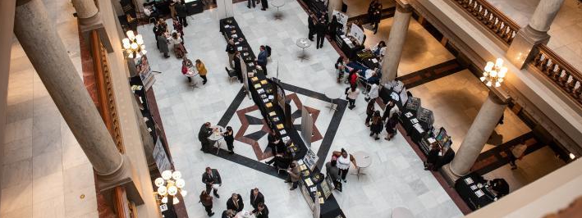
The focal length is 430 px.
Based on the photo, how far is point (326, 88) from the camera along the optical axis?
1359 cm

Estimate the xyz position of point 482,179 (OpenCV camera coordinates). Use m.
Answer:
(4.66, 1.71, 10.61)

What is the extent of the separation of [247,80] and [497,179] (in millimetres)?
7258

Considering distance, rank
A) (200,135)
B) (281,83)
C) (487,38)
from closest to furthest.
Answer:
1. (487,38)
2. (200,135)
3. (281,83)

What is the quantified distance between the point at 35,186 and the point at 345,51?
35.1 ft

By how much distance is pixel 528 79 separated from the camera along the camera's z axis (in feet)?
27.3

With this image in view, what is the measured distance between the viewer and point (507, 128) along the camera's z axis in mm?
12686

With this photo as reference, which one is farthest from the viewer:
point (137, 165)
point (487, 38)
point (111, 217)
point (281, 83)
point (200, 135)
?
point (281, 83)

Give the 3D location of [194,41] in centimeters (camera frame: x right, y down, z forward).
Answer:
(-345, -241, 1546)

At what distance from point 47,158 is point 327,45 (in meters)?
10.6

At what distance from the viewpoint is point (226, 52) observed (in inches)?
573

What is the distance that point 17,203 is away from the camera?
5.79 m

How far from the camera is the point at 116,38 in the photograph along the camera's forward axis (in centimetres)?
998

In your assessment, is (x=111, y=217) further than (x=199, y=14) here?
No

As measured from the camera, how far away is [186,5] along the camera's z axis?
54.1 ft

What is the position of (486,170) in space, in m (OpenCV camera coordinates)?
(5.21, 1.65, 11.61)

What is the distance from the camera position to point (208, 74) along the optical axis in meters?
14.2

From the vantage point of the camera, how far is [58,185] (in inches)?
239

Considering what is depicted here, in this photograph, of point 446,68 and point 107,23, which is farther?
point 446,68

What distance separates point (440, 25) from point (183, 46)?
827 cm

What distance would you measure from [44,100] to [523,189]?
288 inches

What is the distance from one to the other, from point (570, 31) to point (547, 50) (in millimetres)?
3215

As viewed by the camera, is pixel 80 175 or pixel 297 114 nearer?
pixel 80 175
